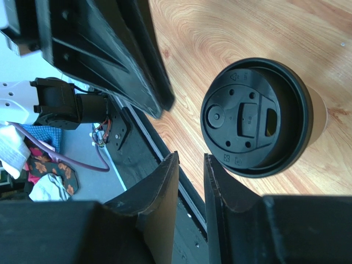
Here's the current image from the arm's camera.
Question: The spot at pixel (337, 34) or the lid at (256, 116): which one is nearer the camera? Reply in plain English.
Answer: Looking at the spot at pixel (337, 34) and the lid at (256, 116), the camera sits closer to the lid at (256, 116).

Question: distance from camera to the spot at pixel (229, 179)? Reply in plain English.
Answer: The camera is separated from the spot at pixel (229, 179) by 9.7 centimetres.

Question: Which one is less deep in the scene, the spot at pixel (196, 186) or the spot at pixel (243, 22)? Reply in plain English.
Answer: The nearer to the camera, of the spot at pixel (196, 186) and the spot at pixel (243, 22), is the spot at pixel (243, 22).

